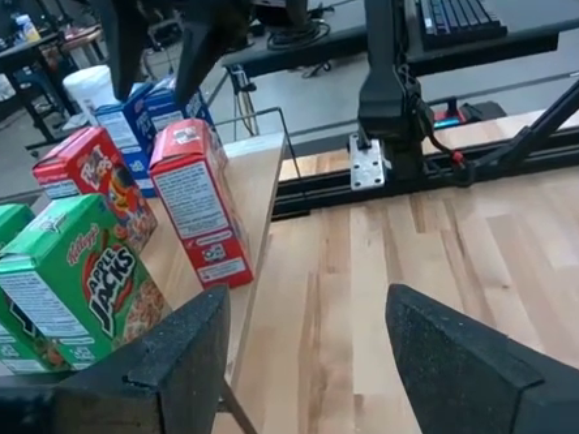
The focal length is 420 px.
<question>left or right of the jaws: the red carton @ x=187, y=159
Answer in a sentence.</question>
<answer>The red carton @ x=187, y=159 is positioned to the gripper's left.</answer>
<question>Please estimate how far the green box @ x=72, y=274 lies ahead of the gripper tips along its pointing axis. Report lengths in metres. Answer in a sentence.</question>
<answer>Depth-wise, along the approach, the green box @ x=72, y=274 lies in front of the fingers by 0.133 m.</answer>
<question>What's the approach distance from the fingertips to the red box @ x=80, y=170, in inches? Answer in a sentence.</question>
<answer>Only counting the approach direction, the red box @ x=80, y=170 is forward of the fingertip plane by 10.7 in.</answer>
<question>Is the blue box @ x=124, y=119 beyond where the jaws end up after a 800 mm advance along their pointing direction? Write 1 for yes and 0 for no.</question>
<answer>0</answer>
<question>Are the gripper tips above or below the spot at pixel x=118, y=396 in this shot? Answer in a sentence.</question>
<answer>The gripper tips appear above the spot at pixel x=118, y=396 in the shot.</answer>
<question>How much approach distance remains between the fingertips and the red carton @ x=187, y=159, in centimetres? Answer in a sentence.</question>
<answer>The along-axis distance from the fingertips to the red carton @ x=187, y=159 works out to 18.9 cm.</answer>
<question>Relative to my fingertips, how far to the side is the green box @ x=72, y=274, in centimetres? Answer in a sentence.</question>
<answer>Taken left-right from the claw, the green box @ x=72, y=274 is located 13.1 cm left.</answer>
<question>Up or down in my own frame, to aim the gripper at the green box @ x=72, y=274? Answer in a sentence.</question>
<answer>In the gripper's frame, the vertical direction toward the green box @ x=72, y=274 is down.</answer>
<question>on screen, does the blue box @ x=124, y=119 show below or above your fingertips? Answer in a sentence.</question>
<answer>The blue box @ x=124, y=119 appears above the fingertips in the picture.</answer>
